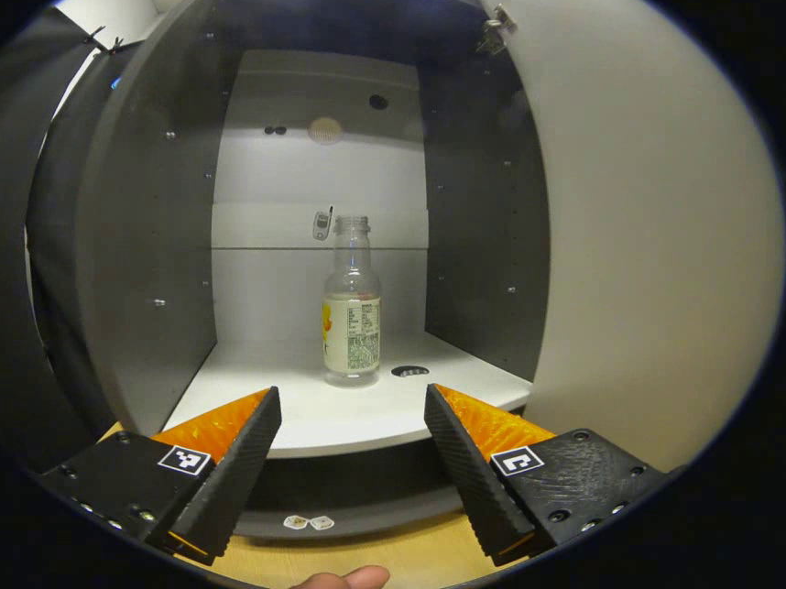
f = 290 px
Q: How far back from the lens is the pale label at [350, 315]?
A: Close to 10.8 inches.
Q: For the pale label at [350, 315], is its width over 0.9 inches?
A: yes
